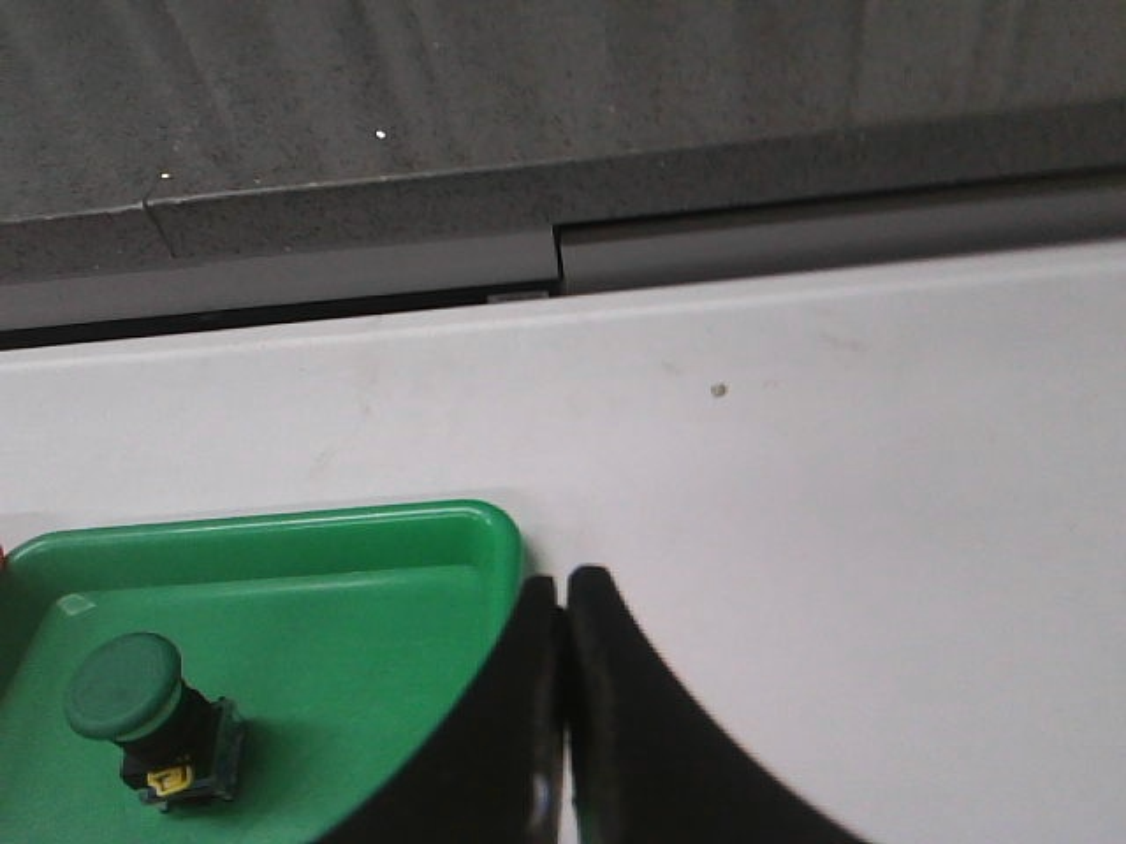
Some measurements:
Looking at the picture, what's the actual width of the green button?
a. 1.9cm b. 3.7cm c. 0.5cm d. 0.9cm
Answer:
b. 3.7cm
How long would a straight line from the green tray at (345, 625) to the green button at (124, 693) be?
a. 2.8cm b. 23.1cm c. 11.4cm d. 5.6cm
Answer:
c. 11.4cm
So how far away from us is the green button in this picture?
a. 29.1cm b. 55.3cm
Answer:
a. 29.1cm
